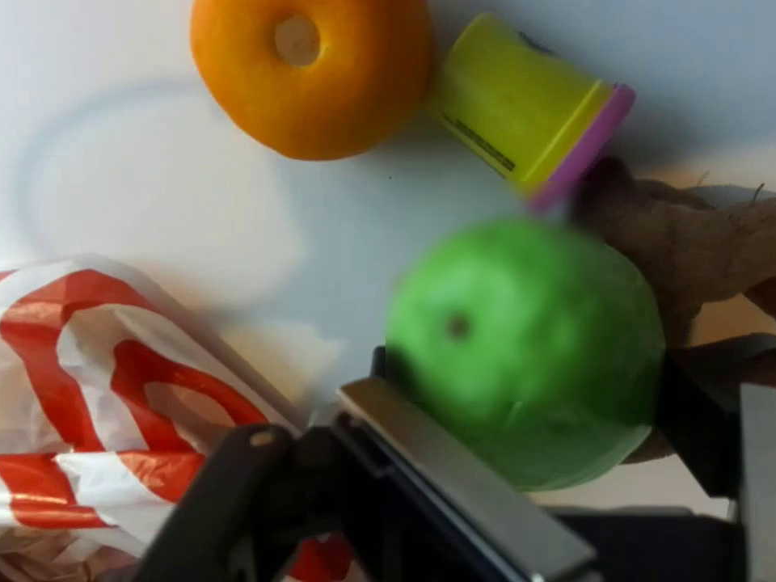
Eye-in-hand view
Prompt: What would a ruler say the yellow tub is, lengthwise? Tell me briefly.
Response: At full length, the yellow tub measures close to 0.057m.

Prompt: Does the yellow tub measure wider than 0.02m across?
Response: Yes

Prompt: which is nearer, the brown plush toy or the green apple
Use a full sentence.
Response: When the brown plush toy and the green apple are compared by distance to the camera, the closer is the green apple.

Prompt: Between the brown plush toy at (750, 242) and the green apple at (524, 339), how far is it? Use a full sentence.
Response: The distance from the green apple to the brown plush toy is 0.090m.

